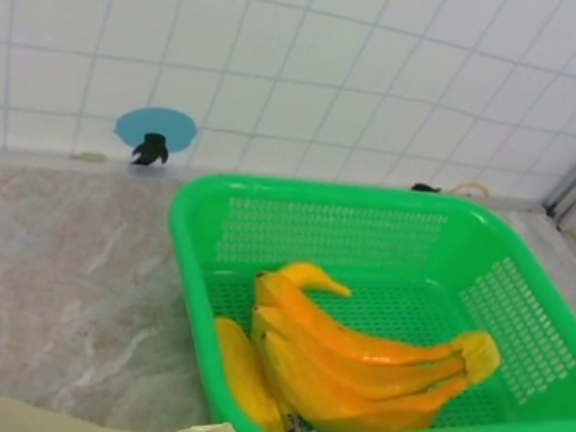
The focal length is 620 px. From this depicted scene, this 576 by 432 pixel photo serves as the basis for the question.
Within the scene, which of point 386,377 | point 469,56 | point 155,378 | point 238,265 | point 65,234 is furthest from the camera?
point 469,56

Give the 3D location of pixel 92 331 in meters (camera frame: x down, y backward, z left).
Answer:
(0.095, -0.497, 0.161)

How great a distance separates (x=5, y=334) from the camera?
464mm

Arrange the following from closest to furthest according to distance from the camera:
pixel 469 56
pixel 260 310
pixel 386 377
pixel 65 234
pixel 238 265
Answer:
pixel 260 310
pixel 386 377
pixel 65 234
pixel 238 265
pixel 469 56

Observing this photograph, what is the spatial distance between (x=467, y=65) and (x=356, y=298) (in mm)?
309

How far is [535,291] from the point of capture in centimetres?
61.6

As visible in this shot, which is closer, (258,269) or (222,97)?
(258,269)

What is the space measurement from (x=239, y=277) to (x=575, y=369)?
0.316 m

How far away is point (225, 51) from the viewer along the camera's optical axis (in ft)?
2.073

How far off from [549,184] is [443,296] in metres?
0.377

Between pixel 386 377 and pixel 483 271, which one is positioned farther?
pixel 483 271

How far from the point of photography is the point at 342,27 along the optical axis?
0.655 metres

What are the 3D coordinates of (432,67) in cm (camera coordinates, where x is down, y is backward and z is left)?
(-16.7, -73.0, -16.3)

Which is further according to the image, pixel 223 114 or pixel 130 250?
pixel 223 114

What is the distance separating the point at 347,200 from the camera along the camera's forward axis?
0.598 m

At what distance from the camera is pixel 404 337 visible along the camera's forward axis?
62.4 cm

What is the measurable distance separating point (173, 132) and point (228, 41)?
0.119 metres

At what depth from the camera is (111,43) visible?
23.16 inches

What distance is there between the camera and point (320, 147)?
76.8 centimetres

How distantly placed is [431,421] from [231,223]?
0.242 meters

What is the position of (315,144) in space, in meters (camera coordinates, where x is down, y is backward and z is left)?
(-0.085, -0.761, -0.032)

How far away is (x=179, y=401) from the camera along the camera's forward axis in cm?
48.1

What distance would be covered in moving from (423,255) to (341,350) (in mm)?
198
